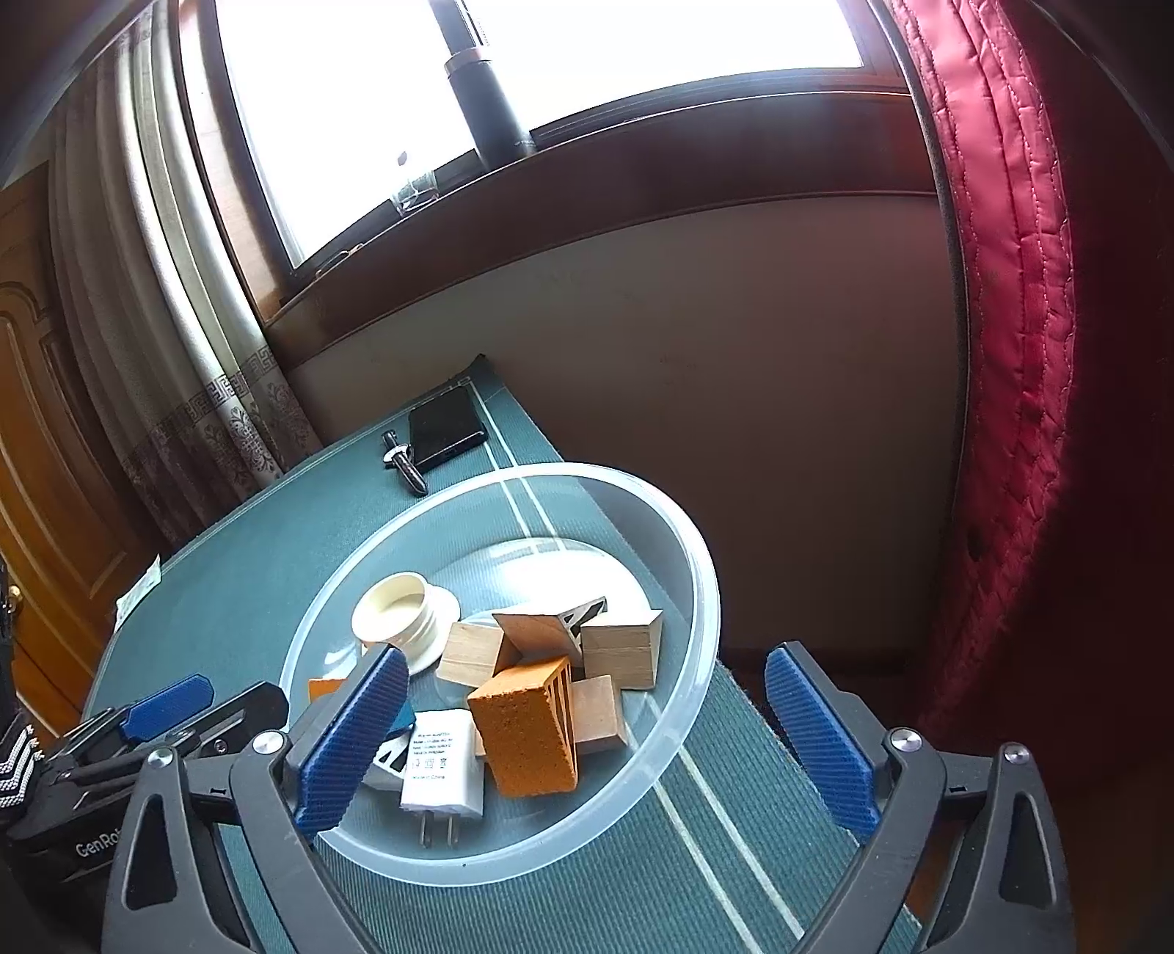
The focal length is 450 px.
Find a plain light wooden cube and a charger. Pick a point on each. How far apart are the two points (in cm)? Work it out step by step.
Plain light wooden cube: pixel (621, 643), depth ≈ 17.5 cm
Charger: pixel (442, 773), depth ≈ 14.4 cm
Gap in the image plane ≈ 8.2 cm
Depth gap = 17.5 - 14.4 = 3.1 cm
Straight-line distance = √(gap in the image plane² + depth gap²) = √(8.2² + 3.1²) = 8.8 cm
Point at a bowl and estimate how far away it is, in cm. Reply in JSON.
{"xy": [569, 534], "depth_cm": 26.2}
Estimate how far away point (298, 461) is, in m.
0.76
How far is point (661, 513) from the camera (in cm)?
20.3
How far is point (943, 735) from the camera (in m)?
0.35
